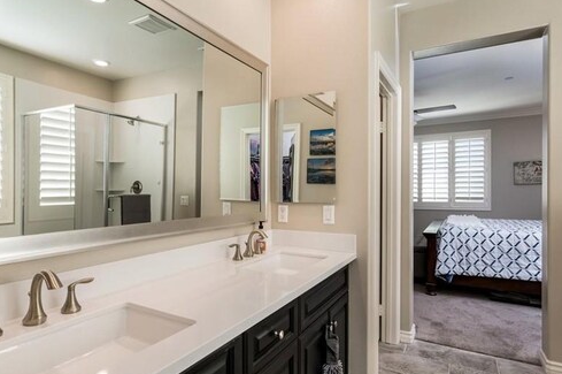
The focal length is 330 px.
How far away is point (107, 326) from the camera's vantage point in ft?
3.60

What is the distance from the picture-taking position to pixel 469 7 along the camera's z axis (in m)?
2.82

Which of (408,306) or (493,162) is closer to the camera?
(408,306)

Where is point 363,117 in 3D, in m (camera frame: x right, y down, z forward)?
(0.50, -0.42, 2.06)

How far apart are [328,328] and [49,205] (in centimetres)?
139

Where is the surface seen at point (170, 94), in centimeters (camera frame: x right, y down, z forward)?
(-52, -43, 157)

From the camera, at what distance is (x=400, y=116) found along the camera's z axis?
9.69ft

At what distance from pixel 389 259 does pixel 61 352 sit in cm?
247

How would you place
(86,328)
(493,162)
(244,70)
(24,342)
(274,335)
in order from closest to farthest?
(24,342)
(86,328)
(274,335)
(244,70)
(493,162)

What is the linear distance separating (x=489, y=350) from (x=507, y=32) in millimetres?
2563

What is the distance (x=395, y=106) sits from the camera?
2902mm

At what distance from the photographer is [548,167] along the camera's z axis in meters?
2.49

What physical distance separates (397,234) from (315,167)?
3.76 feet

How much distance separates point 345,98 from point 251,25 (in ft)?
2.50

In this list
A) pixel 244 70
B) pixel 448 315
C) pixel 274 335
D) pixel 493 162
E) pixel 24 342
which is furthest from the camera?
pixel 493 162

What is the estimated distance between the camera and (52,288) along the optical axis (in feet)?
3.08

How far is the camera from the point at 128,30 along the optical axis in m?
1.39

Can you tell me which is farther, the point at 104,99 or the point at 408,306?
the point at 408,306

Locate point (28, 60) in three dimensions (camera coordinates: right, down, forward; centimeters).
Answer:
(-80, -40, 104)

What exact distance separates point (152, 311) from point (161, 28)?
1217 mm

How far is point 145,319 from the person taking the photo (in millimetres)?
1129

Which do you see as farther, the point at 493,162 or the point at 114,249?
the point at 493,162

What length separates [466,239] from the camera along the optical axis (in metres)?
4.31
